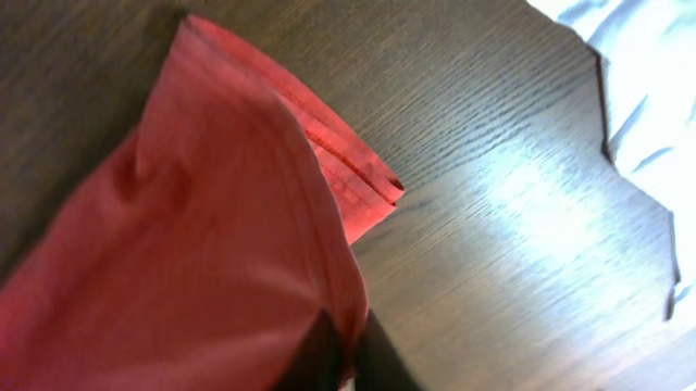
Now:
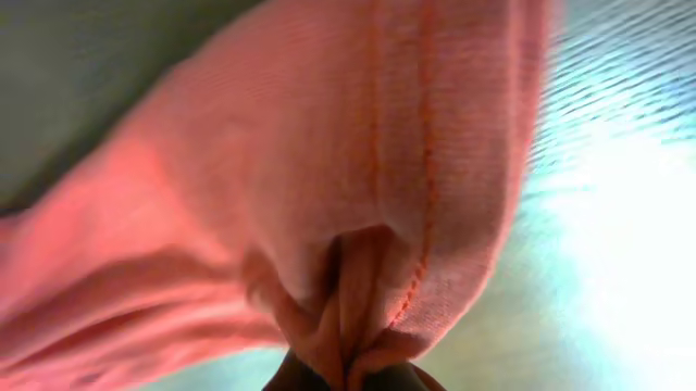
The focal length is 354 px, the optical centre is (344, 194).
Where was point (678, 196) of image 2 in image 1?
[477, 197]
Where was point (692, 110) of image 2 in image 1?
[457, 147]
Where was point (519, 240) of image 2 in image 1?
[394, 250]
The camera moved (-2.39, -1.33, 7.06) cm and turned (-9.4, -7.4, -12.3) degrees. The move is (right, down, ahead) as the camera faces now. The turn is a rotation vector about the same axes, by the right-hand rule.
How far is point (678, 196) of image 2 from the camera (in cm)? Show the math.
Match in image 1: (477, 197)
Lens distortion: small
Corrected for the turn = (477, 197) rotated by (9.4, 7.4, 12.3) degrees = (535, 173)
Parallax in x = 535 − 678 = -143 px
Pixels from centre = 535 − 344 = 191 px
Depth = (focal length × move right − pixels from centre × move ahead) / parallax = (354 × (-2.39) − 191 × 7.06) / (-143) = (-846.06 − 1348.46) / (-143) = -2194.52 / (-143) = 15.3 cm
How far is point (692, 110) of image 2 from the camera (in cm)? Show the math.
Match in image 1: (457, 147)
Lens distortion: small
Corrected for the turn = (457, 147) rotated by (9.4, 7.4, 12.3) degrees = (529, 115)
Parallax in x = 529 − 692 = -163 px
Pixels from centre = 529 − 344 = 185 px
Depth = (focal length × move right − pixels from centre × move ahead) / parallax = (354 × (-2.39) − 185 × 7.06) / (-163) = (-846.06 − 1306.1) / (-163) = -2152.16 / (-163) = 13.2 cm
